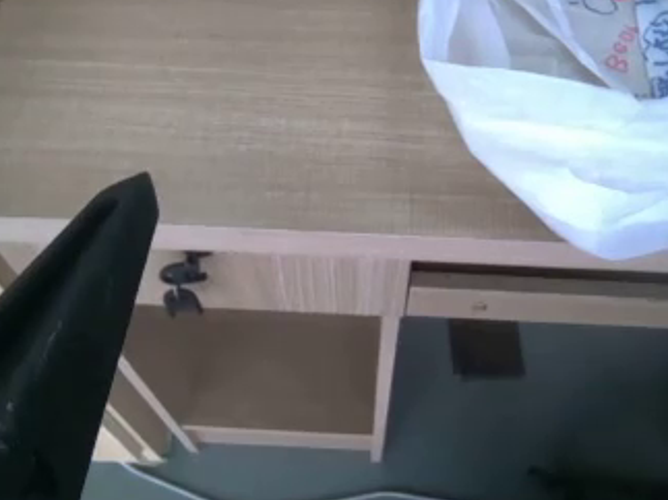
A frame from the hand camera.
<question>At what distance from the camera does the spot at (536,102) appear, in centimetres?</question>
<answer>roughly 33.7 cm</answer>
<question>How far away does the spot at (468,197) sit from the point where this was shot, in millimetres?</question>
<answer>roughly 404 mm</answer>
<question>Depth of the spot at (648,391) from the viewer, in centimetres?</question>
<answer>roughly 103.3 cm</answer>
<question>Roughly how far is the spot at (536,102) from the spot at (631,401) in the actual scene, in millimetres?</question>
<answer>roughly 832 mm</answer>
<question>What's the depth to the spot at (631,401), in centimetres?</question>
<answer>roughly 102.7 cm</answer>
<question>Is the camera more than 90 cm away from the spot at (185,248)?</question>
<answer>no</answer>
